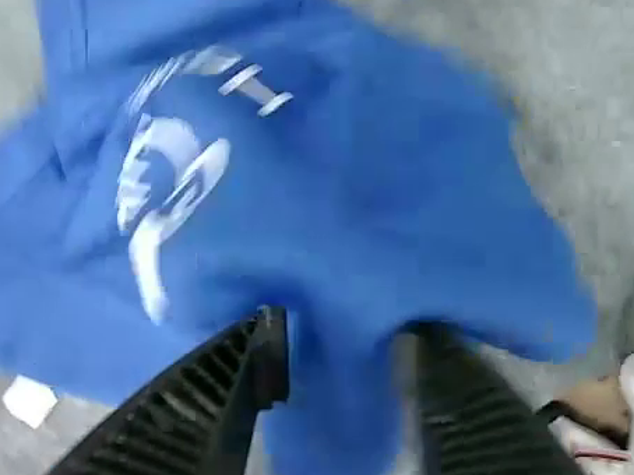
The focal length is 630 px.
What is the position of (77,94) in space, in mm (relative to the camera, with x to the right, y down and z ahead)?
(-96, -57, 252)

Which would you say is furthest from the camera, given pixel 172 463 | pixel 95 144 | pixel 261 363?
pixel 95 144

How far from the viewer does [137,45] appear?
25.1cm

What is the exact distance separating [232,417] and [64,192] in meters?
0.18

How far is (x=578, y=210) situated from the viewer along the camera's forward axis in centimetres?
28.1

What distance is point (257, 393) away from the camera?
0.12 metres

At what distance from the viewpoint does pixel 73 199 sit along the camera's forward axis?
0.825ft

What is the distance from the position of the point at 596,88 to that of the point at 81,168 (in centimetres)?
22.0

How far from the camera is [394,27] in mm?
272

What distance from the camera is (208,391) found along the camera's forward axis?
4.20 inches

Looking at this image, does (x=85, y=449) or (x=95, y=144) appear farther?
(x=95, y=144)

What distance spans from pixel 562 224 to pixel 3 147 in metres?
0.24

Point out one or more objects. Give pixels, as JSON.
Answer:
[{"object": "blue shirt", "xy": [303, 162]}]

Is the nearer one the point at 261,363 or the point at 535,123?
the point at 261,363

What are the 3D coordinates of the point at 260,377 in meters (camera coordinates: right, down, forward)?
(-0.011, 0.027, 0.121)

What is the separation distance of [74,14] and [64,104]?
0.136ft

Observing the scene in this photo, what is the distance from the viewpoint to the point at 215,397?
0.10m

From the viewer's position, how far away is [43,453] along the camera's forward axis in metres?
0.28
